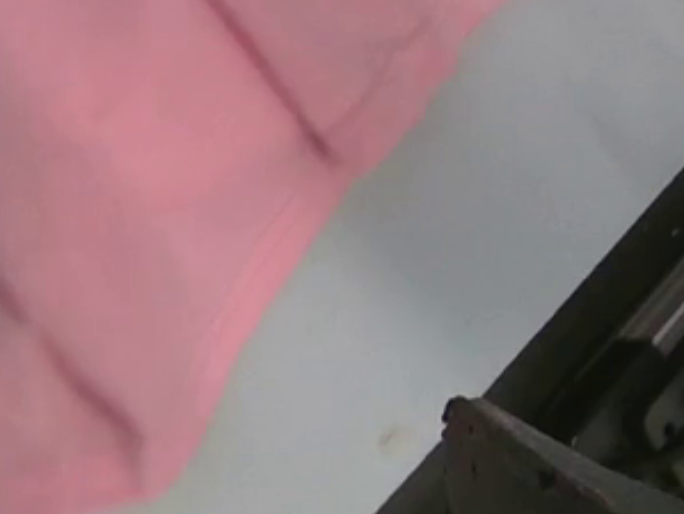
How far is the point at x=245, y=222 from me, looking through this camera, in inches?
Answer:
Roughly 12.0 in
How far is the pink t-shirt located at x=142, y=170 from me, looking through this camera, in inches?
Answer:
Roughly 11.4 in
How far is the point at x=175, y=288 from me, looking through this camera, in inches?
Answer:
Roughly 11.5 in
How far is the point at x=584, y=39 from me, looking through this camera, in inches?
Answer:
Roughly 14.8 in
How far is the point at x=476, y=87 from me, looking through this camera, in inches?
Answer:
Roughly 13.8 in
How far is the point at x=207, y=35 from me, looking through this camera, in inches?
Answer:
Roughly 11.7 in
